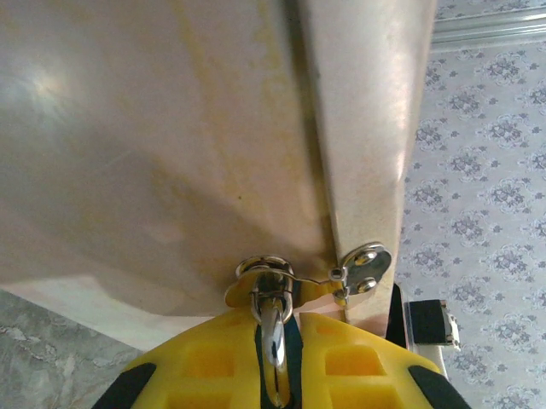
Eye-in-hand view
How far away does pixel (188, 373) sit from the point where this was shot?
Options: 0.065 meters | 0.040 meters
0.065 meters
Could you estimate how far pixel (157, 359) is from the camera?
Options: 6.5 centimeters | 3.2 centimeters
6.5 centimeters
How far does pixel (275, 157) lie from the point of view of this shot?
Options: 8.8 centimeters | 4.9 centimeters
4.9 centimeters
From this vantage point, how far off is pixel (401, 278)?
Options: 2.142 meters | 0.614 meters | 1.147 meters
0.614 meters
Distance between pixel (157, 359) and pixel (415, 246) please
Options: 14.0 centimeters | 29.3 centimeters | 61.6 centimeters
61.6 centimeters
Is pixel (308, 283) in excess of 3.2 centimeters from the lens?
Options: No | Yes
Yes
